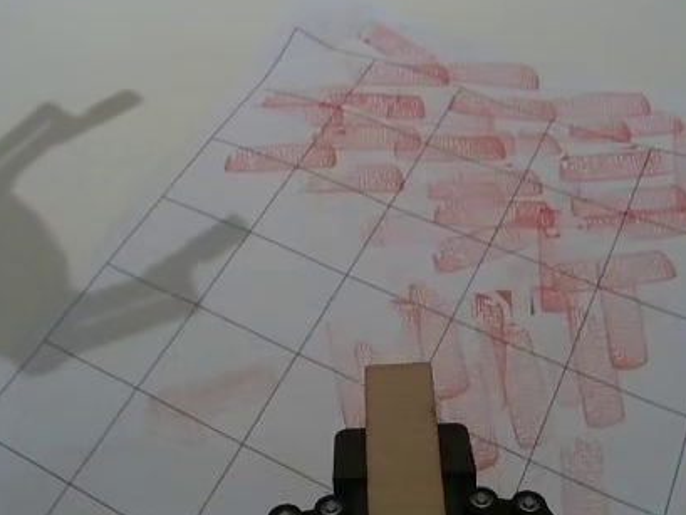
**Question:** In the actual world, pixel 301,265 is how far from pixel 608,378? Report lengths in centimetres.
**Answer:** A straight line from pixel 301,265 to pixel 608,378 would be 11 cm long.

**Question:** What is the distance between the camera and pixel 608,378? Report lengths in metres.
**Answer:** The camera is separated from pixel 608,378 by 0.20 m.

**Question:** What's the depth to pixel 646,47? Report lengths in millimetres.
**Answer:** Seen from the camera, pixel 646,47 lies at a depth of 275 mm.

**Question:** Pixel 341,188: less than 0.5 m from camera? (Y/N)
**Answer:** Y

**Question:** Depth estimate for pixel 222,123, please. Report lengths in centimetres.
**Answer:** The range from the camera to pixel 222,123 is 27 cm.

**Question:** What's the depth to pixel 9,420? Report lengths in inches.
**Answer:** The camera is separated from pixel 9,420 by 8 in.

